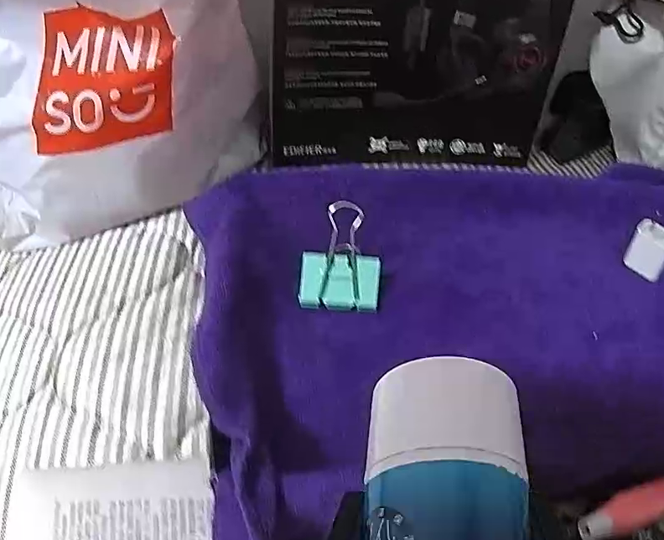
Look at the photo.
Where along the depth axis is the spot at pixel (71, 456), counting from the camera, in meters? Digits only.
0.214
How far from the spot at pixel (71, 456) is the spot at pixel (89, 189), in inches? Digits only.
6.5
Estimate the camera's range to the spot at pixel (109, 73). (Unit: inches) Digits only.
9.8
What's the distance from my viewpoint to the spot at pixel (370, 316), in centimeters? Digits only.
26.7
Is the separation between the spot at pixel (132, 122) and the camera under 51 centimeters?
yes
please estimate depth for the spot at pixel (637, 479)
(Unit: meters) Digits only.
0.177
